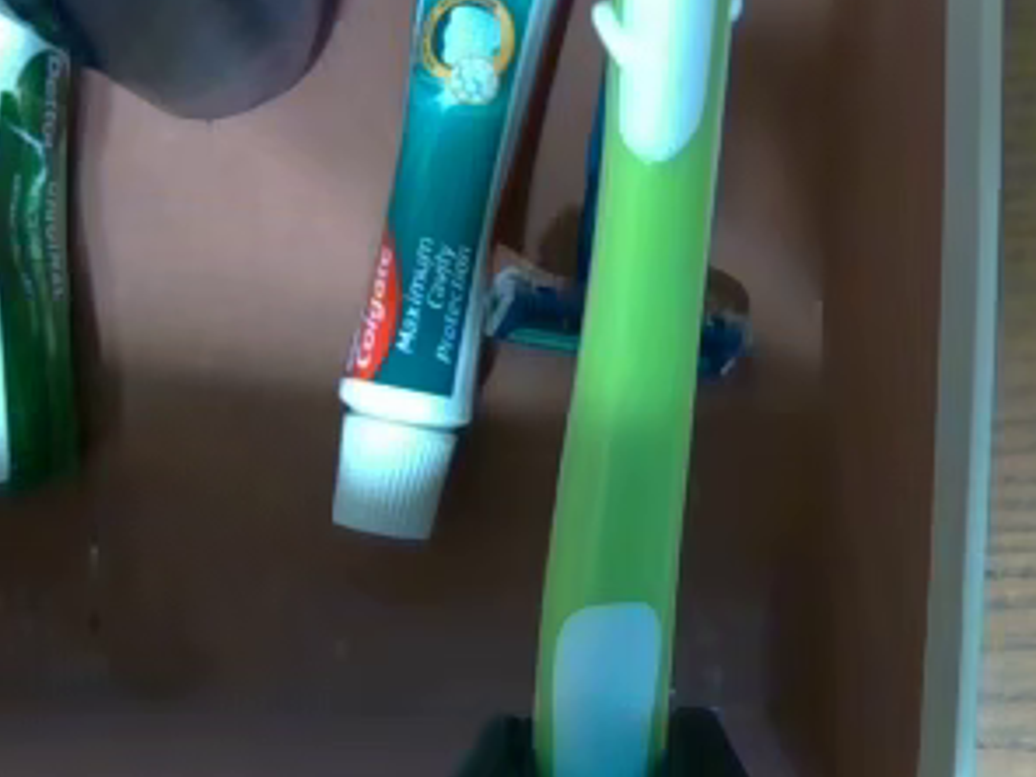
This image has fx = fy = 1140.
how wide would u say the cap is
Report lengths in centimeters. 1.6 cm.
